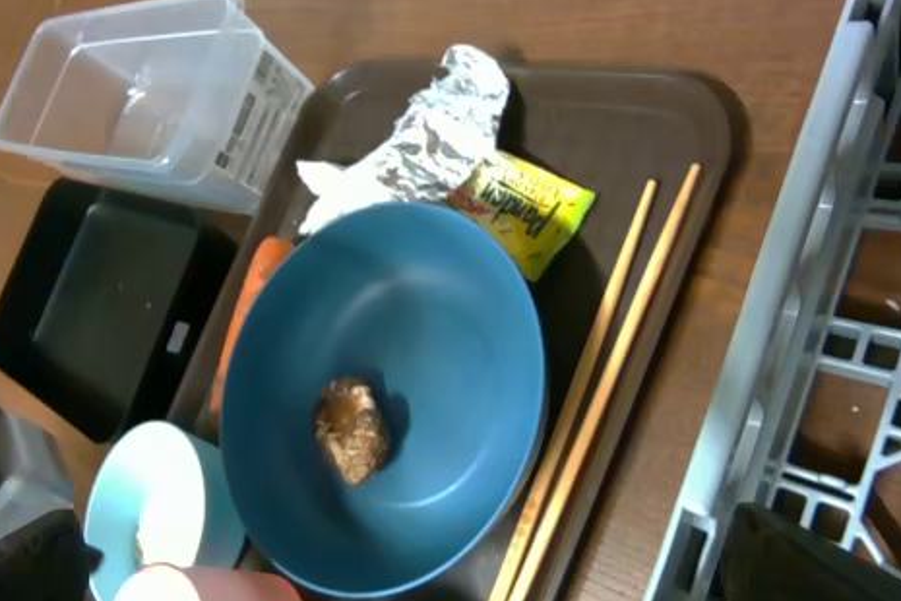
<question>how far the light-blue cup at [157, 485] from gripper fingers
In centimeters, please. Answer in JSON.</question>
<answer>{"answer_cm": 38.3}</answer>
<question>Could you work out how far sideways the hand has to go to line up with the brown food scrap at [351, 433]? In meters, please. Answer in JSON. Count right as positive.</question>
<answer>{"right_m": -0.032}</answer>
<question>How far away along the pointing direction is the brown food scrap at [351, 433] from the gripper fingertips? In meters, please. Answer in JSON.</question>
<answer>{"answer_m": 0.216}</answer>
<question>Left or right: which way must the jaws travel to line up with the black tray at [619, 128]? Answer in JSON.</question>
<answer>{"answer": "right"}</answer>
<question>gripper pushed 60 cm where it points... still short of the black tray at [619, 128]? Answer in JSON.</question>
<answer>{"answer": false}</answer>
